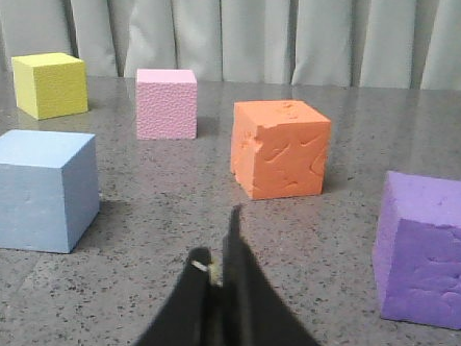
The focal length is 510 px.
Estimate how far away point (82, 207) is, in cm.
33.6
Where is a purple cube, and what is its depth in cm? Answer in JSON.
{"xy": [449, 247], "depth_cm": 24.9}
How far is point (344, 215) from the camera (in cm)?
37.7
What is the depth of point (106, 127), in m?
0.549
